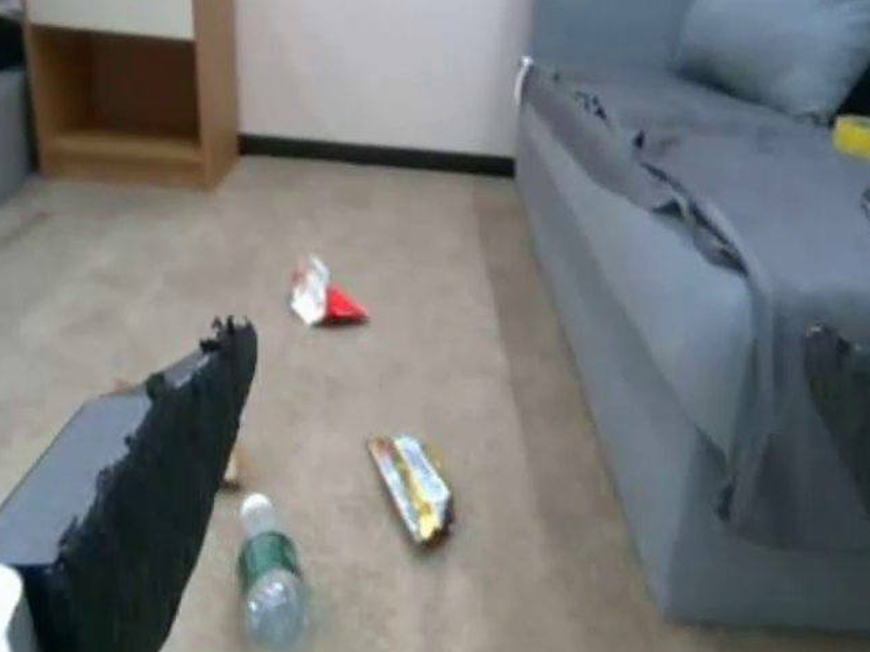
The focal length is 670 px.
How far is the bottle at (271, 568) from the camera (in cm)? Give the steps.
Real size ≈ 14.9 cm
Edge pixels: (263, 496), (280, 649)
Size in pixels = sqrt((280 - 263)^2 + (649 - 496)^2) = 154 px
Depth = focal length * real size / size in pixels = 670 * 14.9 / 154 = 64.8 cm
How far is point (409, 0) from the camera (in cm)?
186.8
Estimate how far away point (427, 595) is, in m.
0.702
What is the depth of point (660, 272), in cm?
68.0
